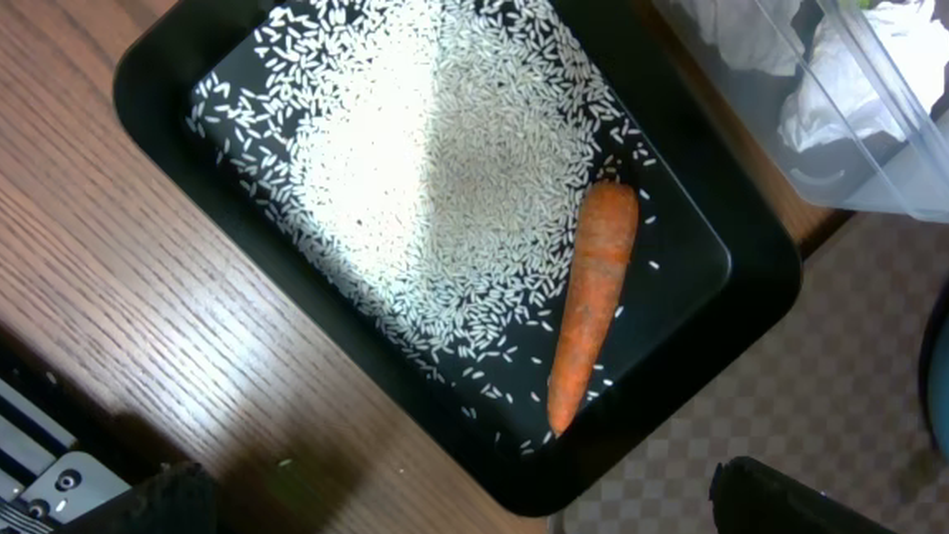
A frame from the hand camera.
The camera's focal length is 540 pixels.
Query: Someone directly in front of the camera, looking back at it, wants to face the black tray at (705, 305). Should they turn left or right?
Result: Left.
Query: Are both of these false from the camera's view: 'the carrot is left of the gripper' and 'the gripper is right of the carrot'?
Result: Yes.
